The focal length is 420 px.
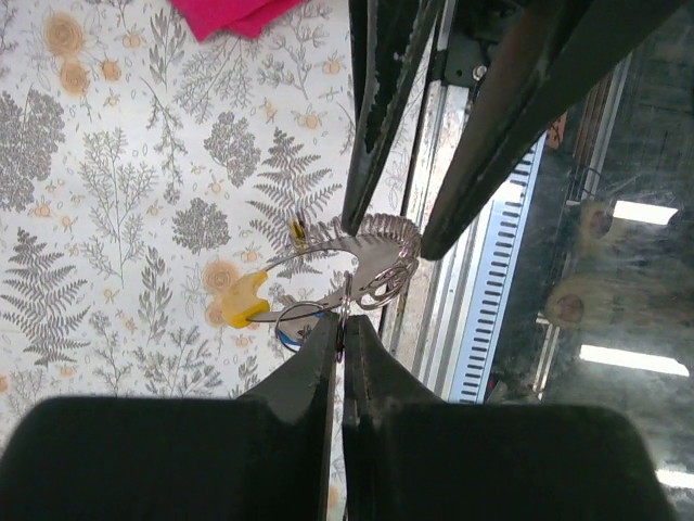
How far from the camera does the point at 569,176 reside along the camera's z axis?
1.470 feet

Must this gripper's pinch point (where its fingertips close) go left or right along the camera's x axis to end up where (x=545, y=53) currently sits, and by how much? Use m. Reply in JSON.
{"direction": "right", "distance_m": 0.040}

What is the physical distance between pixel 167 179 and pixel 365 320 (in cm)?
38.5

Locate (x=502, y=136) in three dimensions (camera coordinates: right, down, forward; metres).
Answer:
(0.031, -0.027, 0.086)

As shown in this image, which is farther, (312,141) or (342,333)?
(312,141)

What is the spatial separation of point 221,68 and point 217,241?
0.176 m

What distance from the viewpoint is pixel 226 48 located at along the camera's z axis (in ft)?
1.382

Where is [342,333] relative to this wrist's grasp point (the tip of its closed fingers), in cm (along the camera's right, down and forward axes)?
(0.2, 0.0, -3.1)

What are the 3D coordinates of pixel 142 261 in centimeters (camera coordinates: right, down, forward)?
(-22.6, -0.6, 45.8)

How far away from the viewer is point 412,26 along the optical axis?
0.078 meters

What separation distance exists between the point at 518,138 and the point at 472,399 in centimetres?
45.5

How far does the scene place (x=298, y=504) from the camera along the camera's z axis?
0.055 meters

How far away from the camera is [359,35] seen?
0.116 metres

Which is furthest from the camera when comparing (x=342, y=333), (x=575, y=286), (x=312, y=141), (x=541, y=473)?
(x=575, y=286)

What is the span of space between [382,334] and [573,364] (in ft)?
0.738

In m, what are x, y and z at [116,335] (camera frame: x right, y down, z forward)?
(-0.263, 0.079, 0.472)

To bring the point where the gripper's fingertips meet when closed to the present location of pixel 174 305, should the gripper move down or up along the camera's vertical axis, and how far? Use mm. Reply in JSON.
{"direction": "down", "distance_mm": 25}

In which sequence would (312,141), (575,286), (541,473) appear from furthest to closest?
(575,286) → (312,141) → (541,473)

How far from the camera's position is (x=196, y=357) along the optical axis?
18.78 inches

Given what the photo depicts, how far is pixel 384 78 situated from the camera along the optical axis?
0.085m

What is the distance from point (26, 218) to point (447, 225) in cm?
51.1

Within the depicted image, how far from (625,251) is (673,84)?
179 mm

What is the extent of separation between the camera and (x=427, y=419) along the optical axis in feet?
0.105

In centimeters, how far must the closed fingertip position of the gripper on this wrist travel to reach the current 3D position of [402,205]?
32.4

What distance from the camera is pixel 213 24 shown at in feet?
1.304

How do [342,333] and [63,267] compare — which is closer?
[342,333]
